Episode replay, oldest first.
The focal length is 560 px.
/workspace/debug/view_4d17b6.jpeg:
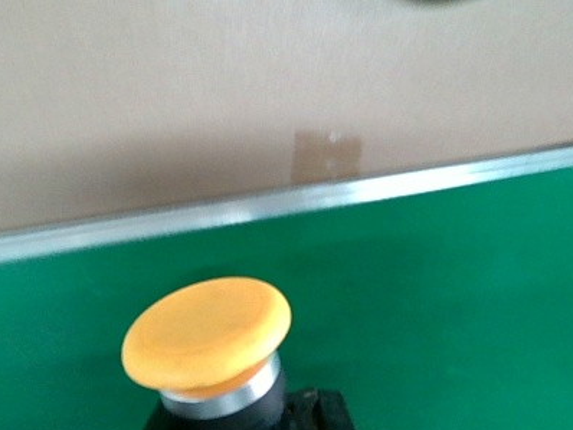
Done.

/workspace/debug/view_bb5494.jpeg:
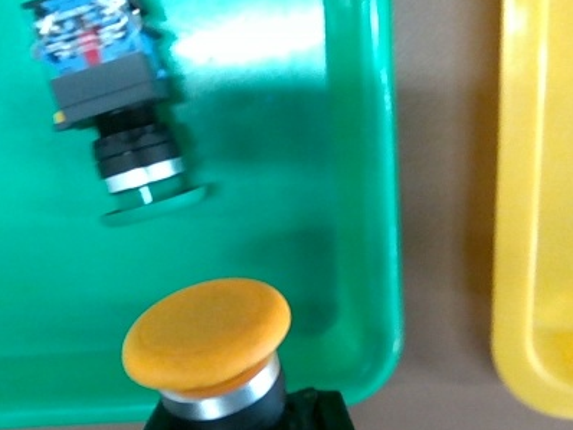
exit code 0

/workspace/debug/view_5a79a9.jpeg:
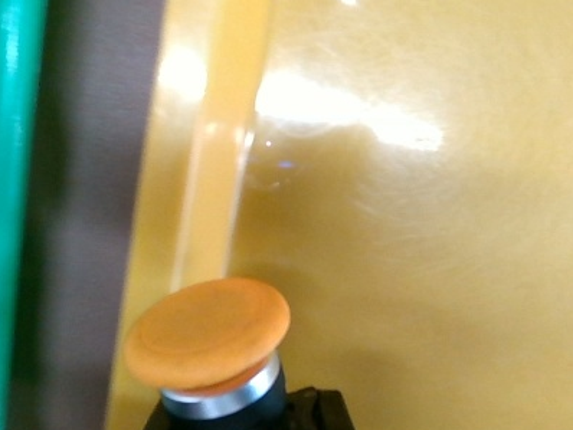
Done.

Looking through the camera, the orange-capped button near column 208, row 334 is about 130 millimetres away.
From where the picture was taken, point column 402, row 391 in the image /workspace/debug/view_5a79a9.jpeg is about 186 millimetres away.
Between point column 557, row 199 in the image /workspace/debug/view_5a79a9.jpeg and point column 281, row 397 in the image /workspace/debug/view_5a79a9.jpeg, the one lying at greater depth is point column 557, row 199 in the image /workspace/debug/view_5a79a9.jpeg.
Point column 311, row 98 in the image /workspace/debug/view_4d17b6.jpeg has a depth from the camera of 234 millimetres.
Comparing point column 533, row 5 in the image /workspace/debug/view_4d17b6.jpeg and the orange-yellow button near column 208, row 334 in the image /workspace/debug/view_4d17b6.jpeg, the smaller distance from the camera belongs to the orange-yellow button near column 208, row 334 in the image /workspace/debug/view_4d17b6.jpeg.
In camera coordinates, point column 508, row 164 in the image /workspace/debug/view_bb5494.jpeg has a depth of 187 millimetres.
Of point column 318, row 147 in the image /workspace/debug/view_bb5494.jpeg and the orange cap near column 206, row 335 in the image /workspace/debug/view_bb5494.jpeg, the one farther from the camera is point column 318, row 147 in the image /workspace/debug/view_bb5494.jpeg.
